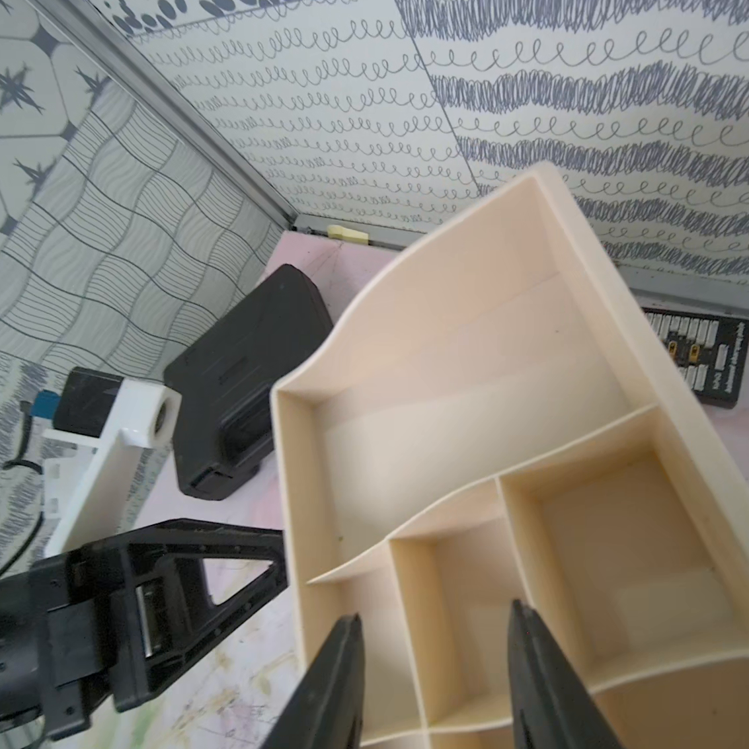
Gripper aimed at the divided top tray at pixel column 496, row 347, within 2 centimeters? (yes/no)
no

